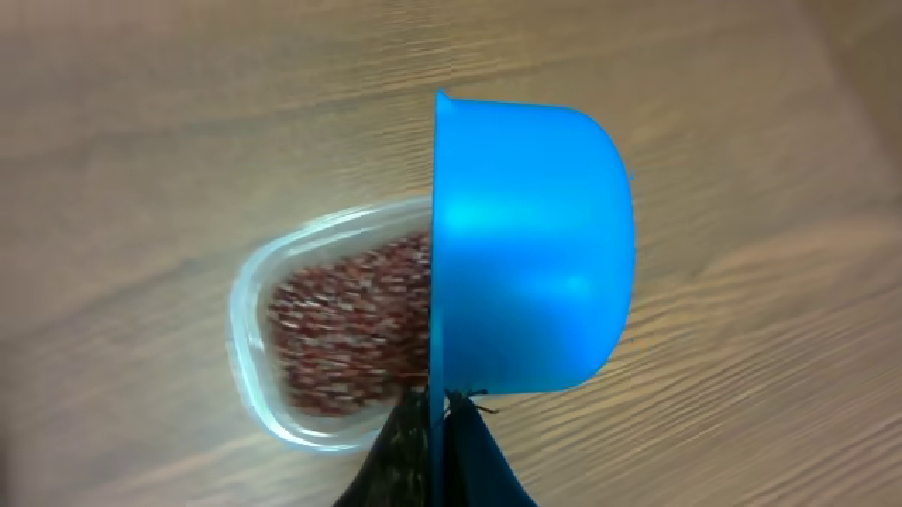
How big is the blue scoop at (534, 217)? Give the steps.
Actual span ~ 7.2 cm
Edges: (531, 392), (536, 106)
Span in pixels = sqrt((536 - 531)**2 + (392 - 106)**2) = 286 px
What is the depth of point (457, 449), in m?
0.07
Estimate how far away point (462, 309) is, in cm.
9.7
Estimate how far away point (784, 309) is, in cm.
36.9
